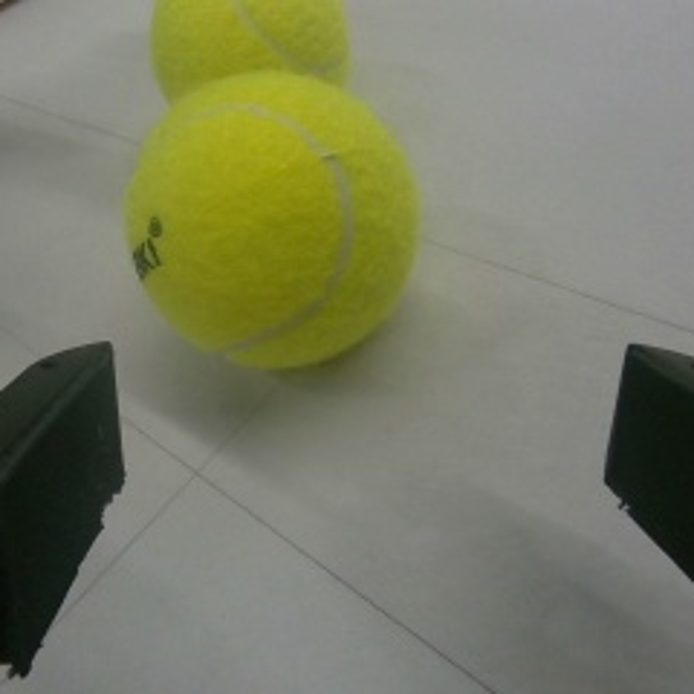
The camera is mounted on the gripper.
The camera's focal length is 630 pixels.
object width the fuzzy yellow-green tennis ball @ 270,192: 2.3 in
